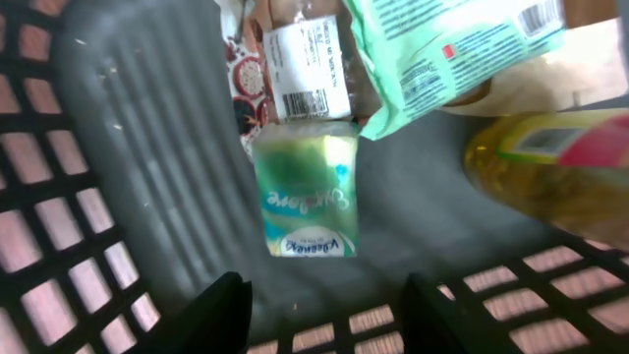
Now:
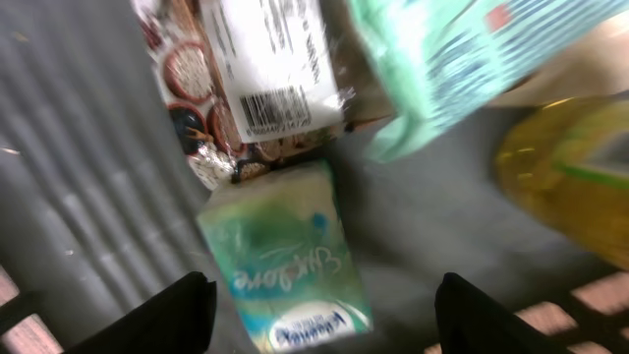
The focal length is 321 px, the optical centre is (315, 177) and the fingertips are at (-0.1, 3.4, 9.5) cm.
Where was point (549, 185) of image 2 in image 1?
[504, 169]
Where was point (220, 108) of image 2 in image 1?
[267, 103]
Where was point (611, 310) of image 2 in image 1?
[546, 268]
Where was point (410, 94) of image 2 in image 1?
[390, 93]
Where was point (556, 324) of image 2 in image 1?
[499, 280]
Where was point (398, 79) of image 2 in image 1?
[382, 84]
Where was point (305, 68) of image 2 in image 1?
[327, 77]
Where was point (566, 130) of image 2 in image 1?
[507, 132]
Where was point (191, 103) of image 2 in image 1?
[248, 98]
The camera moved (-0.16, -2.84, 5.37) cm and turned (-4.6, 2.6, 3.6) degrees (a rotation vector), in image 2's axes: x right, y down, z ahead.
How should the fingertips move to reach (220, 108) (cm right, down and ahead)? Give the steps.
Match in image 1: (267, 103)
Lens distortion: small
Corrected for the turn = (267, 103) rotated by (4.6, -2.6, -3.6) degrees = (245, 78)
Disparity in y = 78 - 108 = -30 px
Pixels from centre = 78 - 177 = -99 px
Depth = (focal length · move down - pixels from centre · move ahead) / disparity = (321 · (-2.84) - (-99) · 5.37) / (-30) = (-911.64 - (-531.63)) / (-30) = -380.01 / (-30) = 12.7 cm
Right of the camera = (x - centre x) · depth / focal length = (220 - 315) · 12.7 / 321 = -3.8 cm
Down from the camera = (y - centre y) · depth / focal length = (108 - 177) · 12.7 / 321 = -2.7 cm
Offset = (right, down, depth) - fingertips = (-3.8, -2.7, 12.7) - (-0.1, 3.4, 9.5) = (-3.7, -6.1, 3.2) cm
Between the fingers? no
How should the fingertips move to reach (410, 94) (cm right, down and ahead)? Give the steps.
Match in image 1: (390, 93)
Lens distortion: small
Corrected for the turn = (390, 93) rotated by (4.6, -2.6, -3.6) degrees = (370, 62)
Disparity in x = 370 - 410 = -40 px
Pixels from centre = 370 - 315 = 55 px
Depth = (focal length · move right - pixels from centre · move ahead) / disparity = (321 · (-0.16) - 55 · 5.37) / (-40) = (-51.36 - 295.35) / (-40) = -346.71 / (-40) = 8.7 cm
Right of the camera = (x - centre x) · depth / focal length = (410 - 315) · 8.7 / 321 = 2.6 cm
Down from the camera = (y - centre y) · depth / focal length = (94 - 177) · 8.7 / 321 = -2.2 cm
Offset = (right, down, depth) - fingertips = (2.6, -2.2, 8.7) - (-0.1, 3.4, 9.5) = (2.7, -5.6, -0.8) cm
Between the fingers? no
